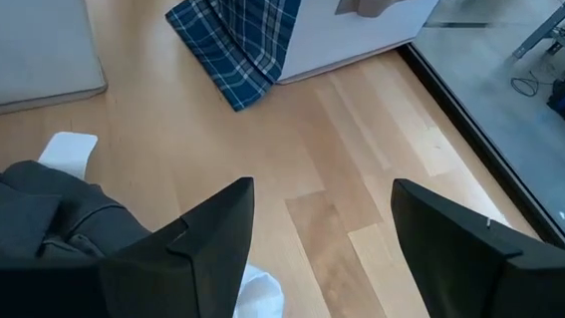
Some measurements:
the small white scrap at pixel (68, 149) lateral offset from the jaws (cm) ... left: 20.3
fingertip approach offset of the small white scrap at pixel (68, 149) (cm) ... 15.2
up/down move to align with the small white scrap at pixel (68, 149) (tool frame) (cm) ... down: 4.8
